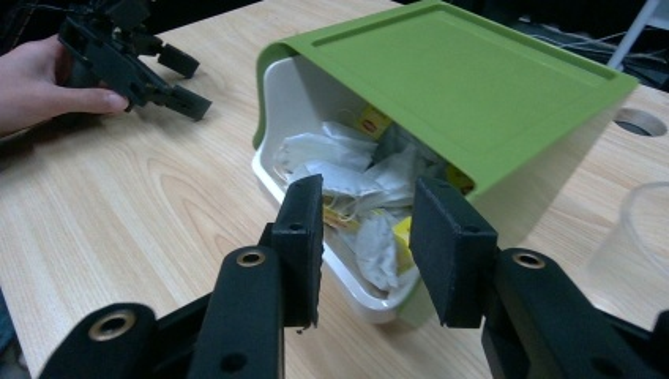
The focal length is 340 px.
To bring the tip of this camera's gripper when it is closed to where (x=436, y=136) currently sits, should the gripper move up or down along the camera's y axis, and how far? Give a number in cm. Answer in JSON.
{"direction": "up", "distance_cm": 2.7}

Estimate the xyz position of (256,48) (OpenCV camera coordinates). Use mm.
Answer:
(-107, -194, 471)

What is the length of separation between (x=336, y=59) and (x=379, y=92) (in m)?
0.042

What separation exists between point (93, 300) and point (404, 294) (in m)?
0.203

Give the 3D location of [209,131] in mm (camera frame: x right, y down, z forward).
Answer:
(-125, -57, 344)

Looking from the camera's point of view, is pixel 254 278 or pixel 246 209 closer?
pixel 254 278

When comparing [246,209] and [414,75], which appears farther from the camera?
[246,209]

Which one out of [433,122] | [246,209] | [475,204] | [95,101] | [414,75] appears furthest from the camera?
[95,101]

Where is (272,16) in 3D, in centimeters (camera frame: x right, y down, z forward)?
(-9.9, -27.8, 55.0)

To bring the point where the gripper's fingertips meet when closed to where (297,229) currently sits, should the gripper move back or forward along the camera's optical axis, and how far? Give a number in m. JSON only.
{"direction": "back", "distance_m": 0.037}

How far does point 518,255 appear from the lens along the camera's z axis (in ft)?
0.231

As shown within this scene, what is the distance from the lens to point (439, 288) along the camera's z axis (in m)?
0.082

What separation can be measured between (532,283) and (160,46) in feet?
1.428

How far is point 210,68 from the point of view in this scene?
433 millimetres

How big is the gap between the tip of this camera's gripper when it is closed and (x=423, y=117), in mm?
57

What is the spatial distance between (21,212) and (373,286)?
0.289m

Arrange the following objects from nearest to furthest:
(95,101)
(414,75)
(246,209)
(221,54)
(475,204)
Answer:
(475,204), (414,75), (246,209), (95,101), (221,54)

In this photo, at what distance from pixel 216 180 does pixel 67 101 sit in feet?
0.494

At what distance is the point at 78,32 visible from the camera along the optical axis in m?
0.289

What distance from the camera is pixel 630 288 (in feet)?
0.507

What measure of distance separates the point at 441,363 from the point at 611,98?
0.527ft

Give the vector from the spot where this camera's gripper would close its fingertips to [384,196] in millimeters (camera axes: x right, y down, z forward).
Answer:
(20, -2, 82)

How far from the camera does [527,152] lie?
0.419 feet

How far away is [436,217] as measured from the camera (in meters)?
0.085

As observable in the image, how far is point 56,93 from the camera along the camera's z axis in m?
0.295

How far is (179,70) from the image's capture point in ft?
1.327

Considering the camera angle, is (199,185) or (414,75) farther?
(199,185)
